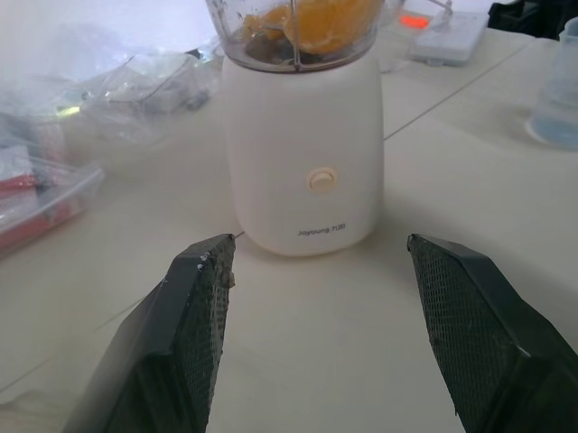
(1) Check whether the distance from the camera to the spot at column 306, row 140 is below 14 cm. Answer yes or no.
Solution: No
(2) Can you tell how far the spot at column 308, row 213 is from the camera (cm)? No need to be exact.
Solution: 27
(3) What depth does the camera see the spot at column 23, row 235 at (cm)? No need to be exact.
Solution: 33
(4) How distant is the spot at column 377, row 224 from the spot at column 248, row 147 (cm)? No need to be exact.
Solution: 13
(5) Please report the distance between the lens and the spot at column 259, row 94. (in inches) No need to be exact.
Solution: 9
